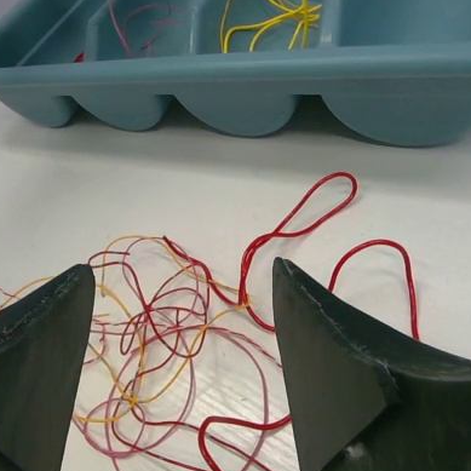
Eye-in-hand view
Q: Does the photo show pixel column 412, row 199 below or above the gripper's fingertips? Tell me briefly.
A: In the photo, pixel column 412, row 199 is above the gripper's fingertips.
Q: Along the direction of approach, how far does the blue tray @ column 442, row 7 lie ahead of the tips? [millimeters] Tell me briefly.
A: 293 mm forward.
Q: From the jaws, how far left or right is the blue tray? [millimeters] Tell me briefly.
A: Something like 205 mm to the right.
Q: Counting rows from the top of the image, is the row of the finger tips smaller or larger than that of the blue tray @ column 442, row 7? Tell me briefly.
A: The row number is larger for the finger tips.
